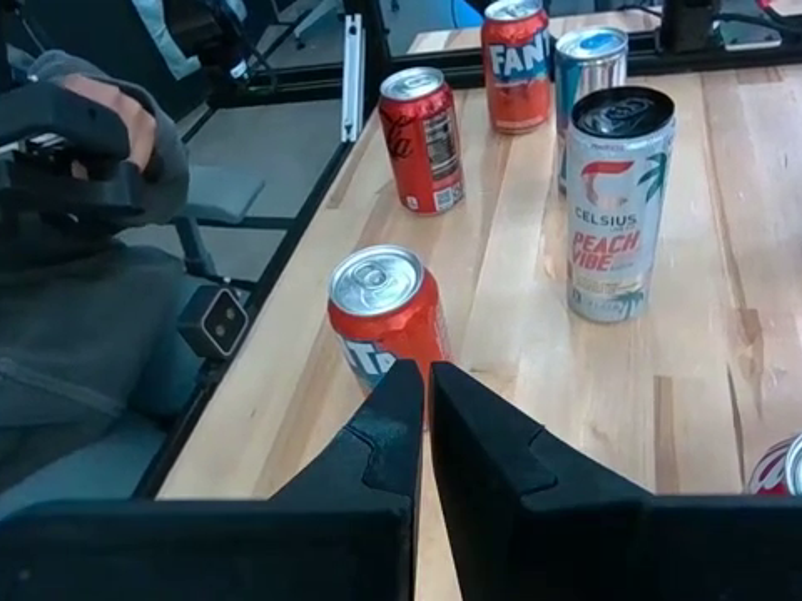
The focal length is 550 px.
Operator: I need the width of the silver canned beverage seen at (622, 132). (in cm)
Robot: roughly 5.2 centimetres
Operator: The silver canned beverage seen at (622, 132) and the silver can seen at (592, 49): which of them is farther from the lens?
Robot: the silver can
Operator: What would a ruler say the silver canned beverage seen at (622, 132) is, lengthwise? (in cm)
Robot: roughly 15.9 centimetres
